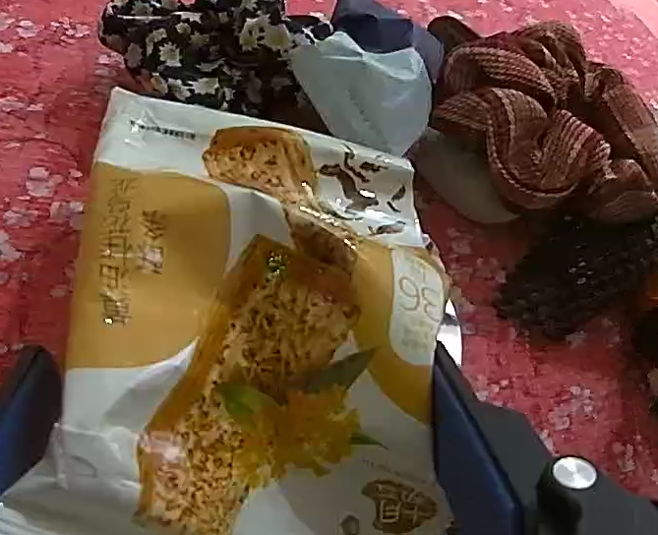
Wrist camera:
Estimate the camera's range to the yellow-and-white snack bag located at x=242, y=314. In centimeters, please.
11 cm.
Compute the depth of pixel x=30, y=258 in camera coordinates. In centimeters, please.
16 cm.
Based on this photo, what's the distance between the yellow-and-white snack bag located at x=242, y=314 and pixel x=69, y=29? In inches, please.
7 in.
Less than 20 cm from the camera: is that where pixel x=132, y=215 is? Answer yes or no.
Yes.
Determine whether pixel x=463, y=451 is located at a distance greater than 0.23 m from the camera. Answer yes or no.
No.
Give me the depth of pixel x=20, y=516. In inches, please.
3 in.
